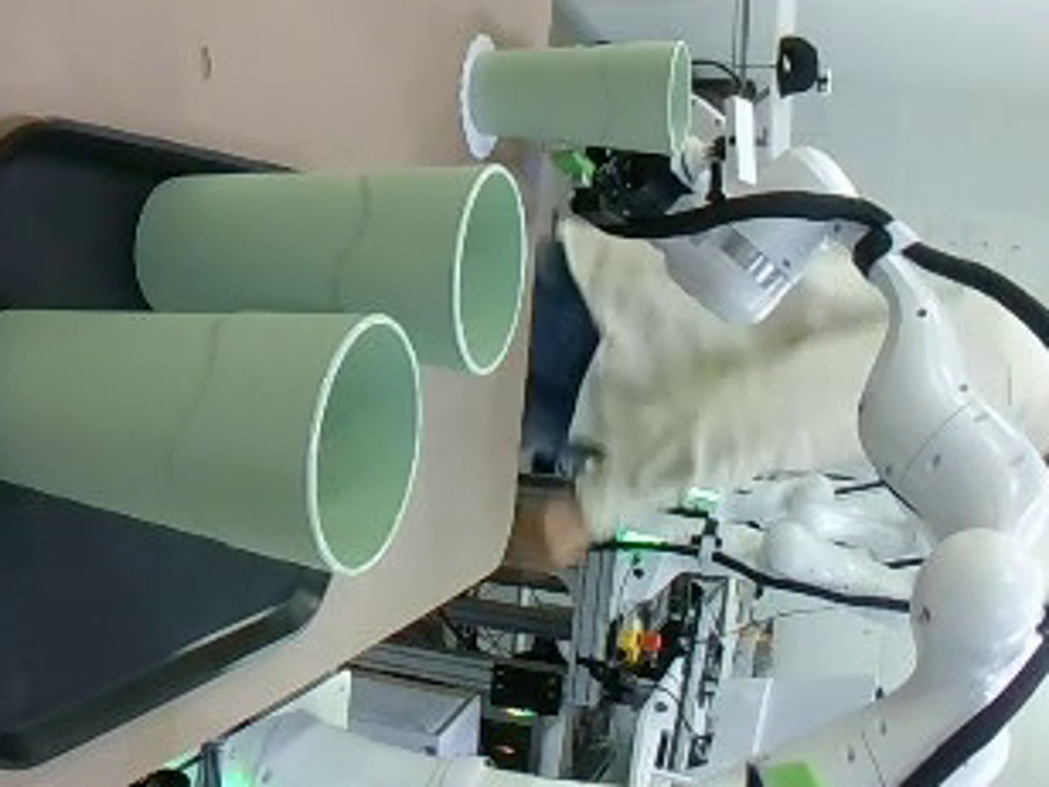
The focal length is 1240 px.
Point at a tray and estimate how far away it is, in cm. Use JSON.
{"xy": [73, 614], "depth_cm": 52.3}
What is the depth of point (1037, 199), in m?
4.602
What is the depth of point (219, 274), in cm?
51.3
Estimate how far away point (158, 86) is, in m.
0.547
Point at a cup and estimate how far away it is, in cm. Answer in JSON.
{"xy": [257, 434], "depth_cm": 37.3}
